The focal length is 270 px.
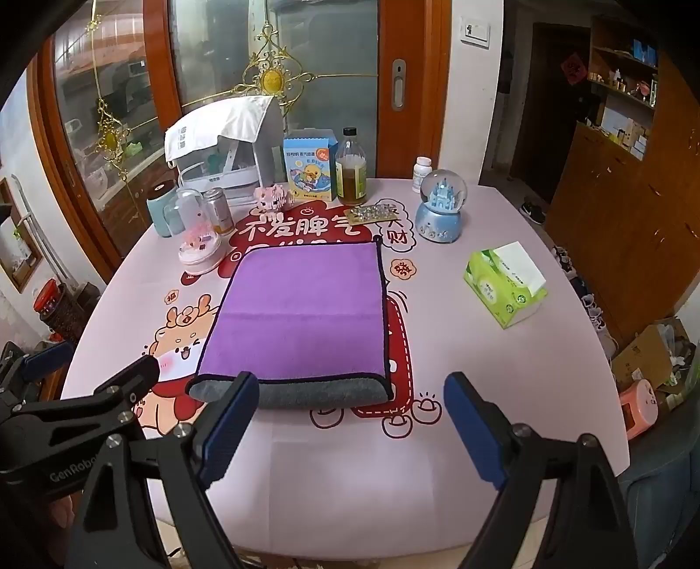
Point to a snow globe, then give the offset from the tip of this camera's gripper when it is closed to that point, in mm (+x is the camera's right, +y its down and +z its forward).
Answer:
(440,206), offset (183, -231, 378)

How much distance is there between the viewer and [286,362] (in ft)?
1.229

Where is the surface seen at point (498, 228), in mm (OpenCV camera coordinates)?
(383, -189, 601)

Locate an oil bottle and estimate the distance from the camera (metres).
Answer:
(351, 169), 0.569 metres

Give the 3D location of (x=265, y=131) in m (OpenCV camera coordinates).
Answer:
(-0.221, -0.440, 0.567)

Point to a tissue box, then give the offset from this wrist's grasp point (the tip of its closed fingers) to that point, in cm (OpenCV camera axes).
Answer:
(508,285), offset (25.4, -6.2, 25.3)

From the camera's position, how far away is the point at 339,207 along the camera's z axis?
2.127ft

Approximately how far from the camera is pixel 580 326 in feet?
1.322

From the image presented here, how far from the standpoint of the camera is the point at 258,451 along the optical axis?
0.959ft

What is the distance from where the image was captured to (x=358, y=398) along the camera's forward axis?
323 mm

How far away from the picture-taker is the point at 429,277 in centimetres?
48.6

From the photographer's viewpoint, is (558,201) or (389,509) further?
(558,201)

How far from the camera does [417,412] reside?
12.90 inches

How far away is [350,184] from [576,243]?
197.8 centimetres

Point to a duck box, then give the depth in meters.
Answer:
[309,164], 0.598 meters

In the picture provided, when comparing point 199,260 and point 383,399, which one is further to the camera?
point 199,260

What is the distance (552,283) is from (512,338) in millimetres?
221

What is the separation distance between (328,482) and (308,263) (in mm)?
380

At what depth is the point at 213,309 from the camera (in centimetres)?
44.3

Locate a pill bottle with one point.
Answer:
(421, 173)

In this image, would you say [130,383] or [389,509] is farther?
[389,509]

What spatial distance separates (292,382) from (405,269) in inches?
11.57
